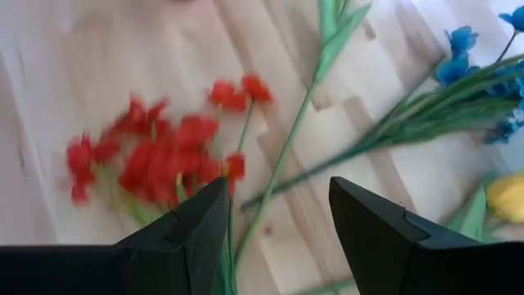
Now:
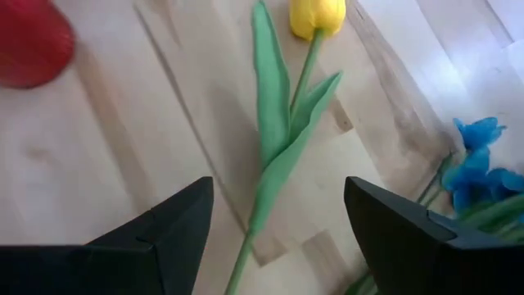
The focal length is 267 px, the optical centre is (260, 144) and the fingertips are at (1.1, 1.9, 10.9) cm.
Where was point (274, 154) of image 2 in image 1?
[329, 38]
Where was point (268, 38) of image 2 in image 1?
out of view
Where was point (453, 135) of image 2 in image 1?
[444, 47]
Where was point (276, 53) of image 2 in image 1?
out of view
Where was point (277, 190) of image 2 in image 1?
[330, 61]
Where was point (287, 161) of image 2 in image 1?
[336, 45]
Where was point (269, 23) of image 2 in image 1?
out of view
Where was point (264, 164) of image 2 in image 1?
[323, 43]
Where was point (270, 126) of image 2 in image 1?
[327, 22]
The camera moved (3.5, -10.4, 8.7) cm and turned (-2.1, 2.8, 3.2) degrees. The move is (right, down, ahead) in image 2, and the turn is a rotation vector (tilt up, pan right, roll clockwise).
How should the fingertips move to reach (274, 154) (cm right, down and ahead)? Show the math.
In image 1: (329, 38)
Lens distortion: small
Without the rotation = (329, 38) rotated by (2.1, -2.8, -3.2) degrees = (310, 24)
Shift in y = 24 − 154 = -130 px
Pixels from centre = 24 − 144 = -120 px
Depth = (focal length × move down − pixels from centre × move ahead) / shift = (267 × (-10.4) − (-120) × 8.7) / (-130) = (-2776.8 − (-1044)) / (-130) = -1732.8 / (-130) = 13.3 cm
Right of the camera = (x − centre x) × depth / focal length = (274 − 260) × 13.3 / 267 = 0.7 cm
Down from the camera = (y − centre y) × depth / focal length = (154 − 144) × 13.3 / 267 = 0.5 cm
From the fingertips = (right, down, depth) − fingertips = (0.7, 0.5, 13.3) − (1.1, 1.9, 10.9) = (-0.4, -1.4, 2.4) cm
If I closed now, would that point be between the fingertips? no
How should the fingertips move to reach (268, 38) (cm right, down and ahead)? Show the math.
In image 1: out of view, so can't triangulate
Depth ≈ 13.7 cm
Right of the camera = (x − centre x) × depth / focal length = (268 − 260) × 13.7 / 267 = 0.4 cm
Down from the camera = (y − centre y) × depth / focal length = (38 − 144) × 13.7 / 267 = -5.4 cm
From the fingertips = (right, down, depth) − fingertips = (0.4, -5.4, 13.7) − (1.1, 1.9, 10.9) = (-0.7, -7.3, 2.8) cm
If I closed now, would that point be between the fingertips? no
